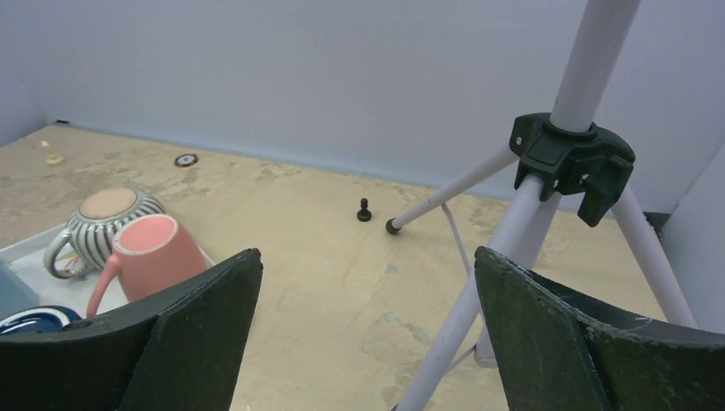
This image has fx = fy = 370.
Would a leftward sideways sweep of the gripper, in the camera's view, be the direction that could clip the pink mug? yes
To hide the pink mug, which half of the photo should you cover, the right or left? left
